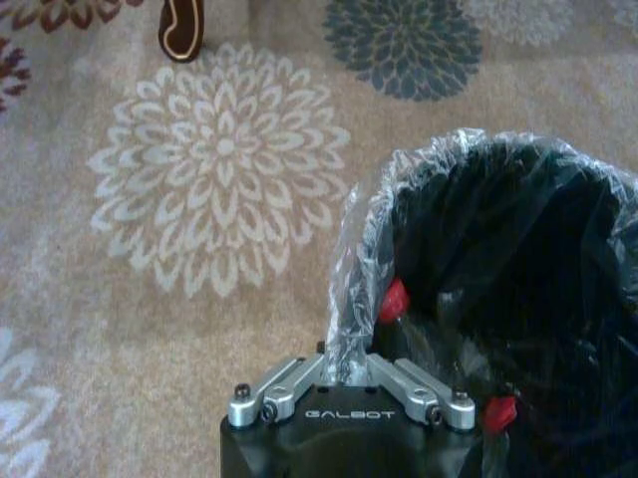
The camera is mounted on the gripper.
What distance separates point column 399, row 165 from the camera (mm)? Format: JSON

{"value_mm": 216}

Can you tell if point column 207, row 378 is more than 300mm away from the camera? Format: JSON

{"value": true}

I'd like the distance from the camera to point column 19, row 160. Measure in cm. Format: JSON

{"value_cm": 53.6}

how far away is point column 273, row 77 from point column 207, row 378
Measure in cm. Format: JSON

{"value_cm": 45.6}

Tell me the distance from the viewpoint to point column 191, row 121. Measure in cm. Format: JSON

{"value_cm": 59.6}

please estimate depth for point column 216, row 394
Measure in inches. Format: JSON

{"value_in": 16.4}

